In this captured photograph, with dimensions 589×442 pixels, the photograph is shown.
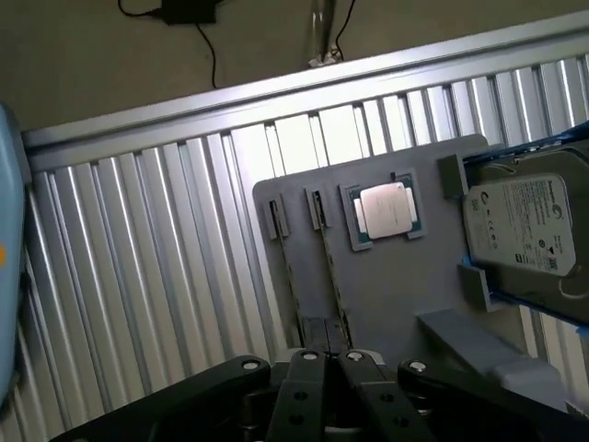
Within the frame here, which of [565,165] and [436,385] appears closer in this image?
[436,385]

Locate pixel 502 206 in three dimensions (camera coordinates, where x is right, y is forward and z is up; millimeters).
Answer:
(144, 247, 13)

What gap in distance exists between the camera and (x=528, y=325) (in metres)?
0.323

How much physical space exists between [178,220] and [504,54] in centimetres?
32.4

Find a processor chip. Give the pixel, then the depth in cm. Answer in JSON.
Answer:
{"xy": [386, 211], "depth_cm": 29.9}

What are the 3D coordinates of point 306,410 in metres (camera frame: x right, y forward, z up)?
(0.003, 0.079, -0.040)

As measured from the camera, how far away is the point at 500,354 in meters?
0.206

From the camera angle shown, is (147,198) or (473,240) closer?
(473,240)

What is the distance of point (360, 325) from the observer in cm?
31.5

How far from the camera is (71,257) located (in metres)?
0.323

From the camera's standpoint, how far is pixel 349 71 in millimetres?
314

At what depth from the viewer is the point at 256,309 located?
323mm

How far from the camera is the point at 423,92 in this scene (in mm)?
318

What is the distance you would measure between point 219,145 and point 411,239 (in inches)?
7.34

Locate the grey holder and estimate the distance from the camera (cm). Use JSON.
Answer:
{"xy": [386, 295], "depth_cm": 31.5}

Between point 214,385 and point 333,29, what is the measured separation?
2.268ft

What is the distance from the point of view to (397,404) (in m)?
0.080

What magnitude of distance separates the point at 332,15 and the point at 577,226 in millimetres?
545

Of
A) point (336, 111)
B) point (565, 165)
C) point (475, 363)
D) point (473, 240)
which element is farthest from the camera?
point (336, 111)
